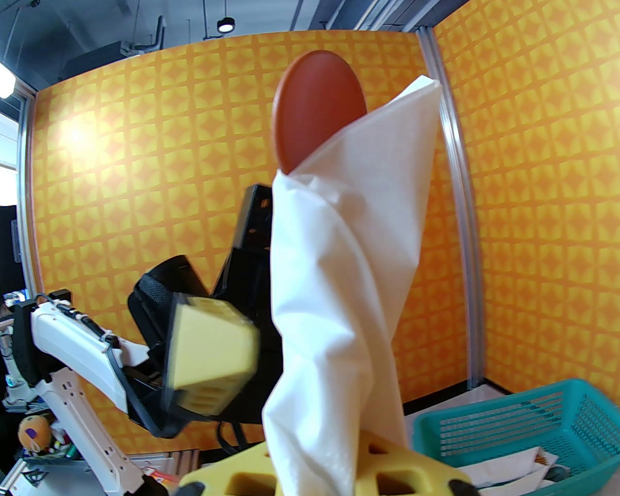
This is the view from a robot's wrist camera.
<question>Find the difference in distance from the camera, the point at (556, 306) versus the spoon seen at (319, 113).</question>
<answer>45.0 cm</answer>
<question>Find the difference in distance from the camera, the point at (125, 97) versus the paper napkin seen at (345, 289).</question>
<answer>54.7 cm</answer>
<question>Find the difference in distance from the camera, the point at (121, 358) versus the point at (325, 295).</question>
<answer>20.2 cm</answer>
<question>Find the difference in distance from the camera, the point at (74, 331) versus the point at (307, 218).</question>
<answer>21.3 cm</answer>
